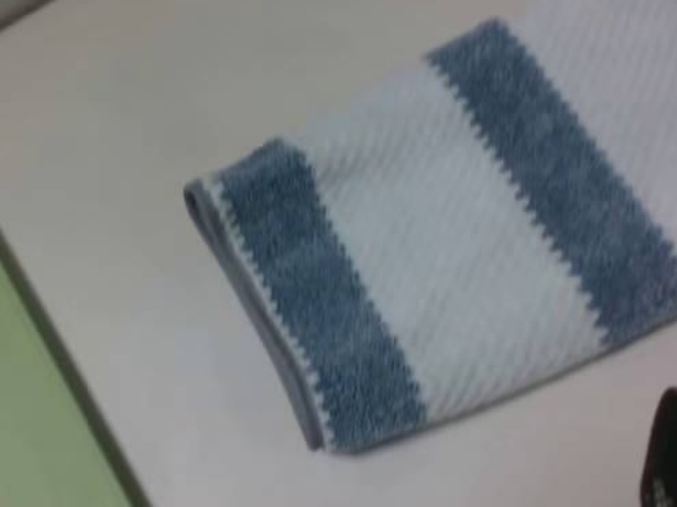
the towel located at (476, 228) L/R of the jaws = right
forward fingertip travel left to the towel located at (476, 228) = 29.7 cm
